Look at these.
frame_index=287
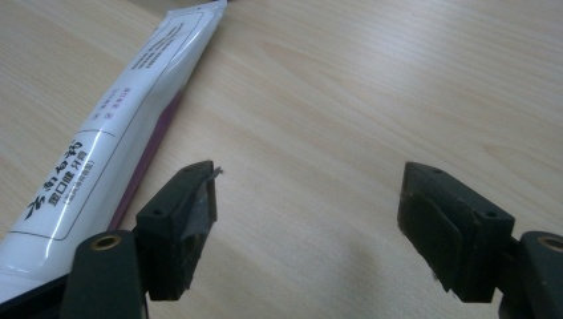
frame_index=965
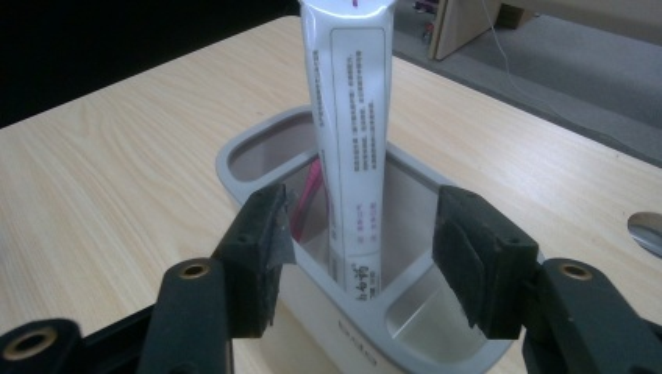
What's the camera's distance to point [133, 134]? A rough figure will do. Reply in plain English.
From the viewpoint of this photo, point [133, 134] is 0.36 metres away.
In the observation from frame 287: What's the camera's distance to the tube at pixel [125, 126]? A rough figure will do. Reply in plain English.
The distance from the camera to the tube at pixel [125, 126] is 0.13 metres.
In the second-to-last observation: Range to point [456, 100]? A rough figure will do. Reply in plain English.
From where the picture was taken, point [456, 100] is about 0.17 metres away.
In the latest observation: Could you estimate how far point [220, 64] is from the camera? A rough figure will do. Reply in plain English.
In camera coordinates, point [220, 64] has a depth of 0.45 metres.
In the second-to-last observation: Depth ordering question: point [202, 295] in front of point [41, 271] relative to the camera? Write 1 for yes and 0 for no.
0
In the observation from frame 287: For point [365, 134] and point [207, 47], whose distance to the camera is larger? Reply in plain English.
Ranking point [365, 134] and point [207, 47] by depth, the farther comes out as point [207, 47].
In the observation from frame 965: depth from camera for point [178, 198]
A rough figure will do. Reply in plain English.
The depth of point [178, 198] is 0.30 metres.
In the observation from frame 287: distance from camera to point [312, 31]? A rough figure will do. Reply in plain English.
Point [312, 31] lies at roughly 0.20 metres from the camera.
